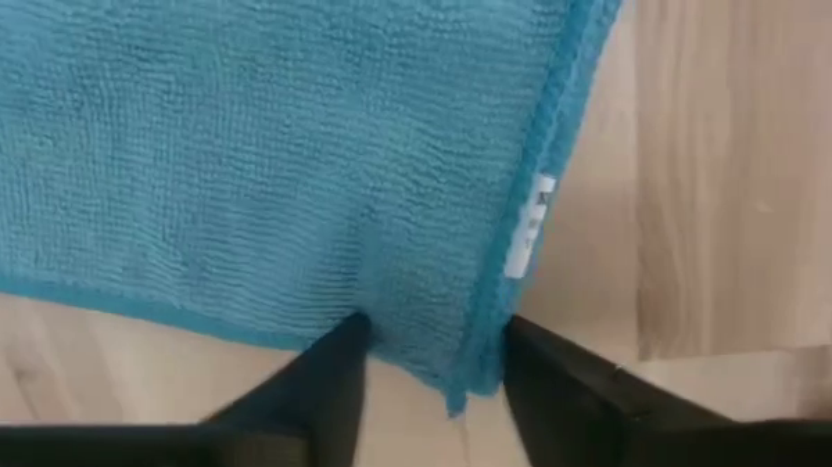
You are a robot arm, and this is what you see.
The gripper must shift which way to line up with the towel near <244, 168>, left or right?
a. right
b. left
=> b.
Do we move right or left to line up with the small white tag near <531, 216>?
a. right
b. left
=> a.
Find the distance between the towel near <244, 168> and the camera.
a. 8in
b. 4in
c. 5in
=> b.
